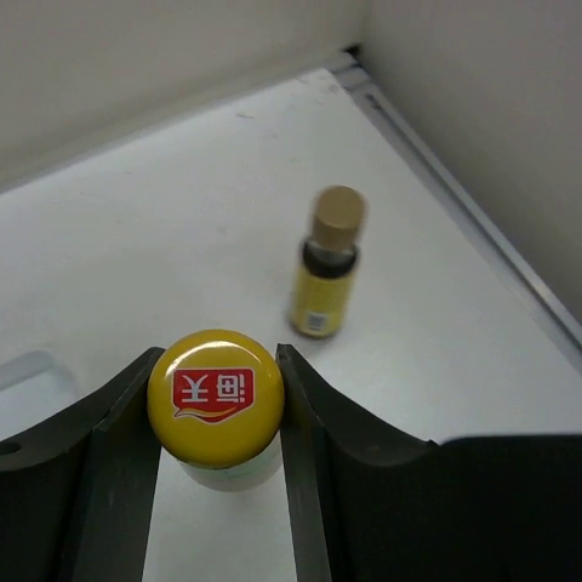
Operator: I'm curious how wide the tan cap is. No need to be exact.
Robot: ~25 mm
Operator: Say the depth of the tan cap. No need to be exact.
Robot: ~252 mm
